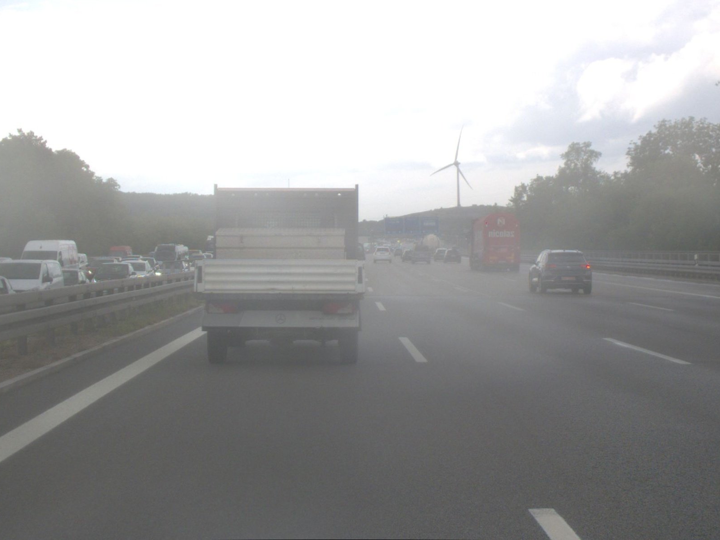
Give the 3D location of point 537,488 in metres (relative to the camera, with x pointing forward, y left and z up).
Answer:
(9.69, -1.11, -1.36)

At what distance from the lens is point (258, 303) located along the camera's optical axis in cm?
1736

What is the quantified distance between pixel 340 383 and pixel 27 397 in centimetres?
367

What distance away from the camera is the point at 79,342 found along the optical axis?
23.3m

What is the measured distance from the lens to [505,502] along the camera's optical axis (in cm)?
917

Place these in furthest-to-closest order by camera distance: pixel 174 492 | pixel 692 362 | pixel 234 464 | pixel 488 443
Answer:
1. pixel 692 362
2. pixel 488 443
3. pixel 234 464
4. pixel 174 492

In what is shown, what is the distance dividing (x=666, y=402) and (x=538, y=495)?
621cm

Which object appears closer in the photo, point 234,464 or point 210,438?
point 234,464

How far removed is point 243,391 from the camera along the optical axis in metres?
16.2

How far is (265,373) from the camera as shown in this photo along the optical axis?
17.5 metres

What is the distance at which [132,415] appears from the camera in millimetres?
13978

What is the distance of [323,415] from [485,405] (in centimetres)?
198

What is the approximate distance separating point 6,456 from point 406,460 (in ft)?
9.45

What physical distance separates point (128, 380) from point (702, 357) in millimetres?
8425

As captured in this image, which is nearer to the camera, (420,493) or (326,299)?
(420,493)

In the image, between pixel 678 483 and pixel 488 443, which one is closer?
pixel 678 483

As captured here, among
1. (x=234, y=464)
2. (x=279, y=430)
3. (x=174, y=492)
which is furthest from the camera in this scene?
(x=279, y=430)

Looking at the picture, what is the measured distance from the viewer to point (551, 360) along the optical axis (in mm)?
20711

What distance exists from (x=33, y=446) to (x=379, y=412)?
3673mm

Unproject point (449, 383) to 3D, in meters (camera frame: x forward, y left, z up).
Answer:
(17.37, -1.01, -1.27)

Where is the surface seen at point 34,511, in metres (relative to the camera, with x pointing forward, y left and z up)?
(8.79, 1.86, -1.37)

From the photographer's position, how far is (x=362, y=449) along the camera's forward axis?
11532mm

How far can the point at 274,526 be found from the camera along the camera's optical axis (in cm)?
831
